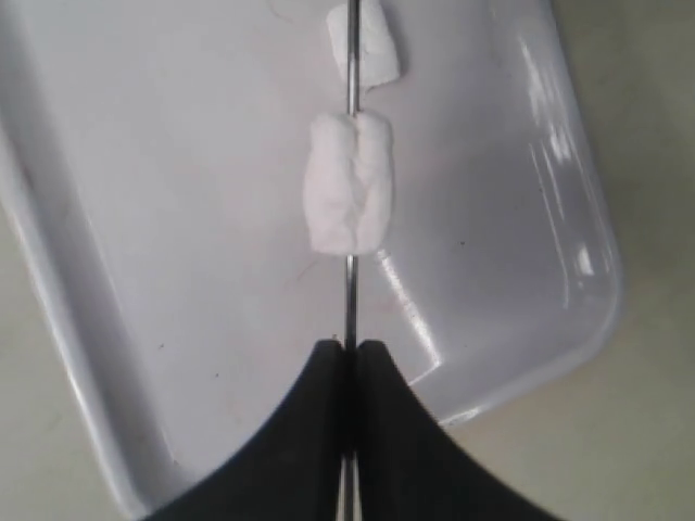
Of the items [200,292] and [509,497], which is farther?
[200,292]

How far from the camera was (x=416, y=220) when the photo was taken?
19.8 centimetres

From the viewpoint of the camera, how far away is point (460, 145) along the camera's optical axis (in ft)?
0.671

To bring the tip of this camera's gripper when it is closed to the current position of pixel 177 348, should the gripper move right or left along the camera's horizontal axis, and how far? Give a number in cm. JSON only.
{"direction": "left", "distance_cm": 5.6}

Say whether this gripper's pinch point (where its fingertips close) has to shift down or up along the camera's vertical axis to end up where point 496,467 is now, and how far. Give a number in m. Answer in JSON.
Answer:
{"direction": "down", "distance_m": 0.057}

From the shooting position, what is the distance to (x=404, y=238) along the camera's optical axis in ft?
0.643

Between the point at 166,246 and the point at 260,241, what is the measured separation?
0.030m

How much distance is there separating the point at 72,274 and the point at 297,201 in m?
0.073

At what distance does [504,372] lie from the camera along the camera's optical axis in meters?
0.204

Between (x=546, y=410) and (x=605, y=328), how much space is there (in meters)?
0.041

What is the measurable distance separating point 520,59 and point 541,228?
68 mm

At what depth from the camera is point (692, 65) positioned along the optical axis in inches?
9.58

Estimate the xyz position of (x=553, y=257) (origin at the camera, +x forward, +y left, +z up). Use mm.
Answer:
(215, -83, -9)

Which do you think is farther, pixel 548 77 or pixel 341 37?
pixel 548 77

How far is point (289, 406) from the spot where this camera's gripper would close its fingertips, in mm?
35

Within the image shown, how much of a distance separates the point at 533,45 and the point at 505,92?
2.4 cm

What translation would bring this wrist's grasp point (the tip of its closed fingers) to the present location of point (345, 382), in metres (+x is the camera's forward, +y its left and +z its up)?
(-0.021, 0.002, 0.005)

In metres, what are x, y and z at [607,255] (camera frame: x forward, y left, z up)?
(0.221, -0.107, -0.008)

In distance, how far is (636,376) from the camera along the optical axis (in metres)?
0.229

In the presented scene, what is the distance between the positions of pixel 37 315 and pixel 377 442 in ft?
0.426

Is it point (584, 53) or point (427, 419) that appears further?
point (584, 53)

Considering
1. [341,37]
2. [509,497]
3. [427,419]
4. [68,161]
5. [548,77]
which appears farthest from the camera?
[548,77]

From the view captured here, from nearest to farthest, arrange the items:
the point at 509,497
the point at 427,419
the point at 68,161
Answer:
the point at 509,497 → the point at 427,419 → the point at 68,161

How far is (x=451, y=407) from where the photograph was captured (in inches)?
7.79

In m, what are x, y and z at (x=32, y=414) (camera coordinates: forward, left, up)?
(0.161, 0.094, -0.053)

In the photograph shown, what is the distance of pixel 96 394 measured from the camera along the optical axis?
161 millimetres

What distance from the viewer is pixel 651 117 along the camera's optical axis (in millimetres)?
235
